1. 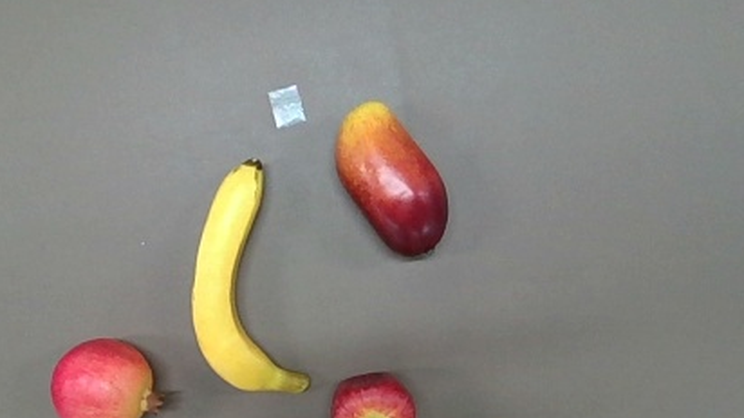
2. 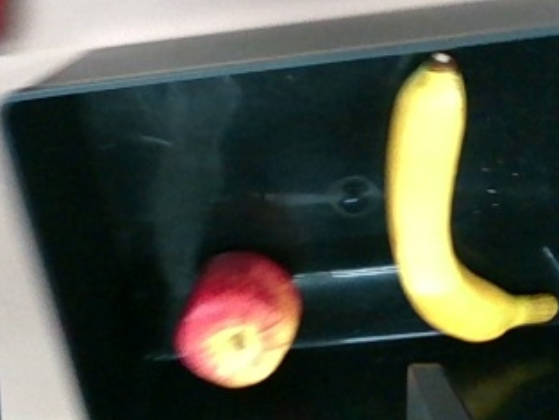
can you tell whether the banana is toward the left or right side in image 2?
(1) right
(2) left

(1) right

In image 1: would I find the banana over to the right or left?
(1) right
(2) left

(2) left

